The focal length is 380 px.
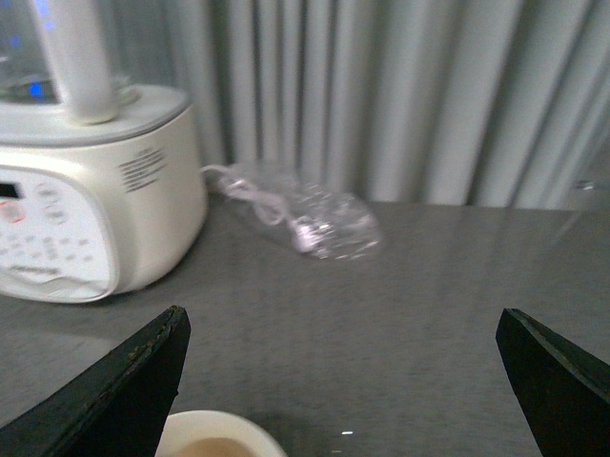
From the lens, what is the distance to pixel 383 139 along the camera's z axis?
0.565 meters

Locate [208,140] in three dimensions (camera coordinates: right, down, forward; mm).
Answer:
(-143, -136, 555)

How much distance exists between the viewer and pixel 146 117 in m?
0.339

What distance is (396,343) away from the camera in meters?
0.353

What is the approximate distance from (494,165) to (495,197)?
0.056m

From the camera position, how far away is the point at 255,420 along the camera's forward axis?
0.281 metres

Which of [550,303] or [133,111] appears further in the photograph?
[550,303]

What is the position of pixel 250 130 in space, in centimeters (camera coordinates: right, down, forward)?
(-8.0, -14.7, 54.4)

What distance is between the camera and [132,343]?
82 millimetres

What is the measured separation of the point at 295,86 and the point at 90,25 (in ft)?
0.926

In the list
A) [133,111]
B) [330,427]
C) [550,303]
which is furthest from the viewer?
[550,303]

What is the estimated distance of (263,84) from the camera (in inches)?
19.85

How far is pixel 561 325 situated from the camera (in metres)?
0.382

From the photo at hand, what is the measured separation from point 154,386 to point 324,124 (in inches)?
19.56

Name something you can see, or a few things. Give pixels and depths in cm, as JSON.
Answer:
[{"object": "bowl", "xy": [215, 429], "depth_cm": 22.7}]

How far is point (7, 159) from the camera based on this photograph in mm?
281

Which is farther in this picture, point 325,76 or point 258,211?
point 258,211

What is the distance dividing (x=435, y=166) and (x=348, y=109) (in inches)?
6.71
